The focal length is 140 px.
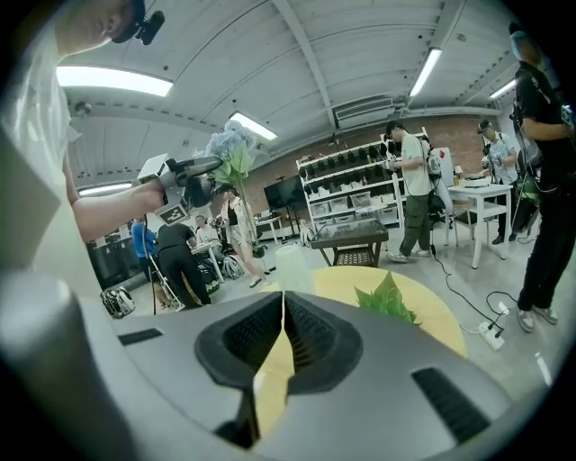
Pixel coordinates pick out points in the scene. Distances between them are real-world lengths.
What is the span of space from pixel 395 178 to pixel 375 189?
1.557 feet

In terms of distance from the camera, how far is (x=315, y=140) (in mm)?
3258

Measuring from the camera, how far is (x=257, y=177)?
4.233 m

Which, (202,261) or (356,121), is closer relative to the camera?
(202,261)

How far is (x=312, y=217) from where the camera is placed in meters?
3.239

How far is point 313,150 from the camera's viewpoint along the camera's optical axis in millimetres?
3356

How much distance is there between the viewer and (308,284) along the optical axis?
23.9 cm

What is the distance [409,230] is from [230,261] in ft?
8.832

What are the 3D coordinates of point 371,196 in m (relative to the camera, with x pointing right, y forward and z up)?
(1.838, 2.614, 0.648)

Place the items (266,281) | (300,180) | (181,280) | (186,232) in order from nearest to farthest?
1. (181,280)
2. (186,232)
3. (266,281)
4. (300,180)

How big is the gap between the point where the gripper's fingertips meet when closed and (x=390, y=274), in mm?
219

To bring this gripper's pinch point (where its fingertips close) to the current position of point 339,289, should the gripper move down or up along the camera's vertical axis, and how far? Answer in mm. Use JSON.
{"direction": "down", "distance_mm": 148}

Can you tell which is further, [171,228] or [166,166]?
[171,228]

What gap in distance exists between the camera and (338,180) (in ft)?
9.202

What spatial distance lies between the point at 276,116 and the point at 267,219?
278.4 centimetres

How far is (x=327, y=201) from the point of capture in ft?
9.892

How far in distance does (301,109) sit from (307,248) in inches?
117.63

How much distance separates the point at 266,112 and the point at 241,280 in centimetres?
318.9

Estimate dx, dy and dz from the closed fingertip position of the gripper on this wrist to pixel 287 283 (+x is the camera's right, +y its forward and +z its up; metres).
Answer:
(0.010, 0.121, -0.046)

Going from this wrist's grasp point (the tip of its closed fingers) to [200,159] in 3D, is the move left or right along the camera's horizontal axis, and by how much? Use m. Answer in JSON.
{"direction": "left", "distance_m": 0.186}

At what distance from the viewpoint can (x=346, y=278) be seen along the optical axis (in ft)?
1.441

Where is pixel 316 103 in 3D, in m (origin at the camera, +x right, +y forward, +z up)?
(0.609, 2.130, 2.483)

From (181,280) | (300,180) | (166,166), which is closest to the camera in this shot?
(166,166)

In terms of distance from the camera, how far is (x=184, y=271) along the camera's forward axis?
4.217 ft

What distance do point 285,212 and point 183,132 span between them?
3.127 m

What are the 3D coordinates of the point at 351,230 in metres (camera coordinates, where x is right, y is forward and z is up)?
(0.594, 1.161, -0.038)

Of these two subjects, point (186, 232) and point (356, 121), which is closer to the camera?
point (186, 232)
